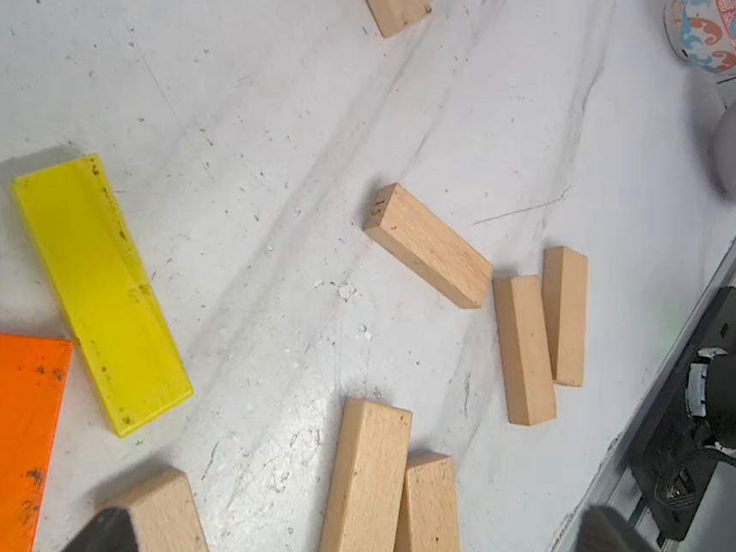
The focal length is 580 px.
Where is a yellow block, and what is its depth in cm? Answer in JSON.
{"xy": [66, 196], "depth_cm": 19.7}
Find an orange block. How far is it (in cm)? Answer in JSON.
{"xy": [3, 426], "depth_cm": 17.7}
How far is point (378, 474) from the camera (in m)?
0.25
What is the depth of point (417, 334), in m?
0.29
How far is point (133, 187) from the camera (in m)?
0.22
